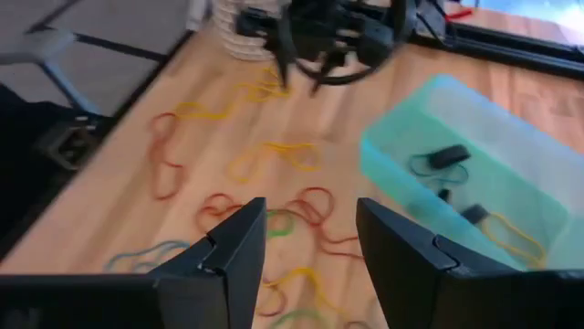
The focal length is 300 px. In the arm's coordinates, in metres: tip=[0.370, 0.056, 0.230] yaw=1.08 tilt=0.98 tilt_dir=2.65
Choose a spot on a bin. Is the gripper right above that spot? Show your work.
Bin: at (483, 174)
Going straight down, the gripper lands at: (302, 317)
Offset right in the image ≈ 0.254 m
Offset up in the image ≈ 0.176 m
Image right, in the arm's axes = (cos(yaw), sin(yaw)) = (cos(1.08), sin(1.08)) = (0.471, 0.882)
Image up, in the arm's axes = (-sin(yaw), cos(yaw)) = (-0.882, 0.471)
Move = offset right · image right + offset up · image up = 0.254 · (0.471, 0.882) + 0.176 · (-0.882, 0.471) = (-0.036, 0.307) m
Goal = tip + move = (0.370, 0.056) + (-0.036, 0.307) = (0.334, 0.363) m
Distance to move = √((-0.036)² + 0.307²) = 0.309 m
Lined up (within 0.02 m)? 0.309 ≥ 0.02, so no
